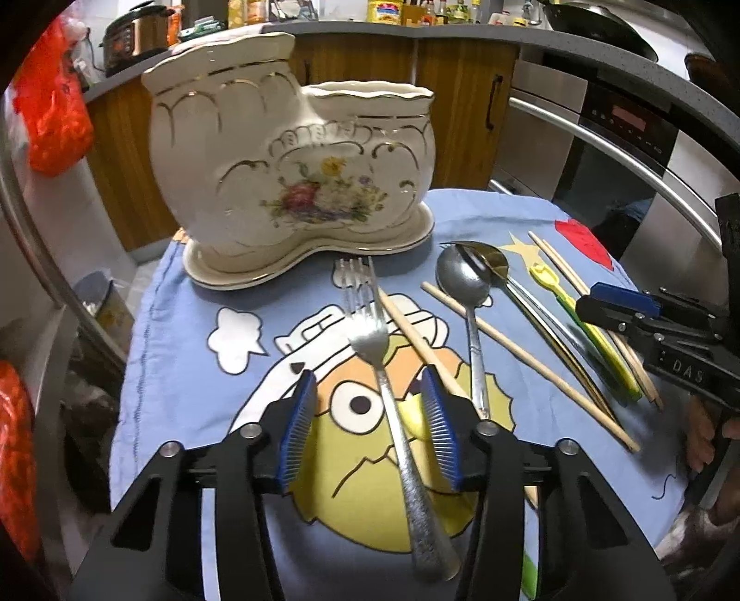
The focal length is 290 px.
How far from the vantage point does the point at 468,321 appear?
17.0 cm

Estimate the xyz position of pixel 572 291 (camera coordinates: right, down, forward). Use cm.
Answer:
(17.0, -1.2, 19.6)

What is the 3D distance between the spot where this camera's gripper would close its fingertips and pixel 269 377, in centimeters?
5.3

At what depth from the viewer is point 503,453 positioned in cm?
6.6

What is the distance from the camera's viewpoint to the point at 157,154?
9.5 centimetres

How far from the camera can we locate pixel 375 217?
0.164m

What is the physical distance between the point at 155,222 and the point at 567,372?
1.231m

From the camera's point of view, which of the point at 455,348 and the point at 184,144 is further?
the point at 455,348

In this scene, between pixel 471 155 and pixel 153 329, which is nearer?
pixel 153 329

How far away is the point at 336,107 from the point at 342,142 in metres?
0.020

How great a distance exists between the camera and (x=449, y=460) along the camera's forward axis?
0.241 ft

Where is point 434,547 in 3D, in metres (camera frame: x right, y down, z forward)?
(0.027, 0.104, 0.088)

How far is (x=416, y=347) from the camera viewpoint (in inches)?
6.25

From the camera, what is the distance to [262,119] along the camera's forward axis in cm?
10.2

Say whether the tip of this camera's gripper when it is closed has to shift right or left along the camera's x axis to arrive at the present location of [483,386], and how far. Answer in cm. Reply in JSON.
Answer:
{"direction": "right", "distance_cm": 6.1}

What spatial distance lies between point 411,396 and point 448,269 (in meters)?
0.093

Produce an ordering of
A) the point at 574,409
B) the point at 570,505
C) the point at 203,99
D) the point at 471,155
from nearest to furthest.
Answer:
the point at 570,505 < the point at 203,99 < the point at 574,409 < the point at 471,155

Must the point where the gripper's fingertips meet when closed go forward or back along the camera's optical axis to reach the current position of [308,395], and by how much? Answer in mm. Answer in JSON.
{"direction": "back", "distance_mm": 21}

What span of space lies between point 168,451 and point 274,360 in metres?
0.087

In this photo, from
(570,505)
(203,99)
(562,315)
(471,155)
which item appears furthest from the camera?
(471,155)

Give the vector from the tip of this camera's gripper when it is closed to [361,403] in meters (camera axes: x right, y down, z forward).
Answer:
(-0.004, 0.014, 0.004)

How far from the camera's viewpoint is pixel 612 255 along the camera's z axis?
14.63 inches

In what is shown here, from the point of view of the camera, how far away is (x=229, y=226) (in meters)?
0.131

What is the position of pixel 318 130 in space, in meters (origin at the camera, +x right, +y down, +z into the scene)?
(-0.026, -0.089, 0.123)

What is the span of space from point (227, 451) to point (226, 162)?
11.5 centimetres

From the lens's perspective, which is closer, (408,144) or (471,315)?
(408,144)

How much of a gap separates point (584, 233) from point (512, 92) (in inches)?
17.32
